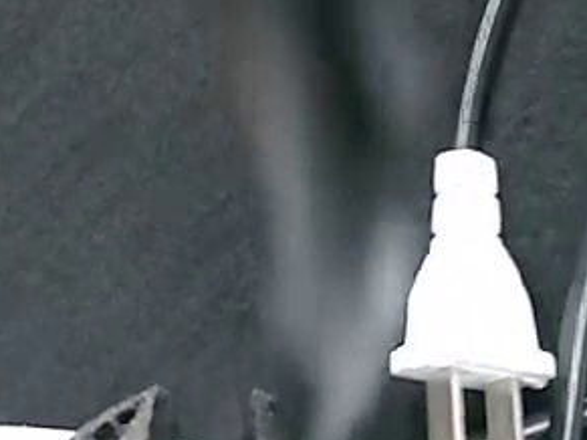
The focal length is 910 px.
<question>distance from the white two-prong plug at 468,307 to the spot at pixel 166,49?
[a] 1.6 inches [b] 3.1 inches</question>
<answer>[b] 3.1 inches</answer>
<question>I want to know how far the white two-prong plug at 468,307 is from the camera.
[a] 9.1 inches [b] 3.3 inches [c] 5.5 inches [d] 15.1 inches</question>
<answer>[c] 5.5 inches</answer>
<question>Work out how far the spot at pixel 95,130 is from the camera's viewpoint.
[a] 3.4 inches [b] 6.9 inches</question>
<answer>[b] 6.9 inches</answer>
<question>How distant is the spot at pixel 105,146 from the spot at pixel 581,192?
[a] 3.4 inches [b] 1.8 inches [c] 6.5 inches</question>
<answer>[a] 3.4 inches</answer>
